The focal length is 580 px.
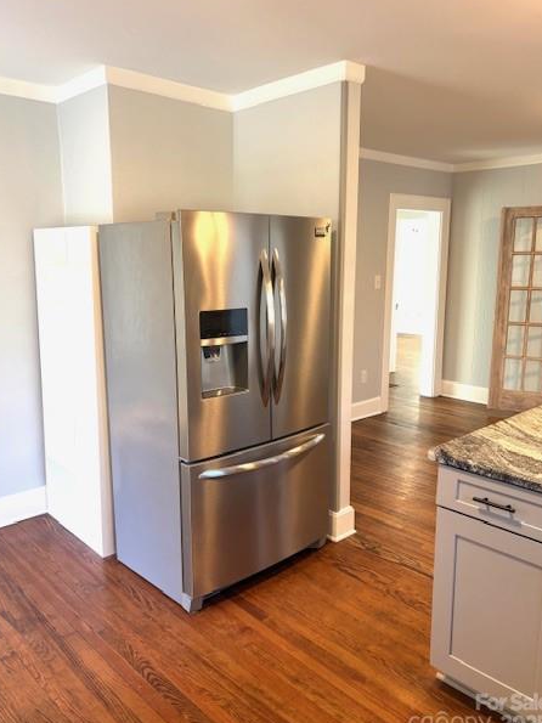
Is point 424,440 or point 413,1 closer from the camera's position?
point 413,1

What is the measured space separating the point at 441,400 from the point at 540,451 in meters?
4.37

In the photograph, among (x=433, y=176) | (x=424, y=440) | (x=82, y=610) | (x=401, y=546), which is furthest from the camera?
(x=433, y=176)

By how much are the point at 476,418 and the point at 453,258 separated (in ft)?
5.68

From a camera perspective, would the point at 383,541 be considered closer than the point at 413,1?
No

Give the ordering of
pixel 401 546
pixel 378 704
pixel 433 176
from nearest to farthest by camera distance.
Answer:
pixel 378 704, pixel 401 546, pixel 433 176

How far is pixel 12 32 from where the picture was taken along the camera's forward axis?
240 cm

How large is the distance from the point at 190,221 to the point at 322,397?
45.1 inches

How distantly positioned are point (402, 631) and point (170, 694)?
0.98 meters

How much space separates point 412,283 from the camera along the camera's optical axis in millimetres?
11037

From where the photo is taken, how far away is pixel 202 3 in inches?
82.7

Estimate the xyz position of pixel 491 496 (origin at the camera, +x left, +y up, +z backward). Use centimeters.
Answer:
(-69, -42, -180)

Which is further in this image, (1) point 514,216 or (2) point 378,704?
(1) point 514,216

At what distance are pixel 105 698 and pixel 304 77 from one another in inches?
114

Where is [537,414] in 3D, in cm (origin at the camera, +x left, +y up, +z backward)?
(-107, -21, -232)

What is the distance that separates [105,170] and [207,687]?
94.8 inches

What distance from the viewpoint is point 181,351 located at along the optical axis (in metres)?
2.37

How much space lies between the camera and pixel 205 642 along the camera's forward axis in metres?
2.37

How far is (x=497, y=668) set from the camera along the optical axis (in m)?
1.85

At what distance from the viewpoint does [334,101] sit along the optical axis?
112 inches

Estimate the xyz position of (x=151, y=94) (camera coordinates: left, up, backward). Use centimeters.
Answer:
(63, 140, -303)

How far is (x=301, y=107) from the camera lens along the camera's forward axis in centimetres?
301

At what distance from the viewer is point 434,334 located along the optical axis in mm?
6153
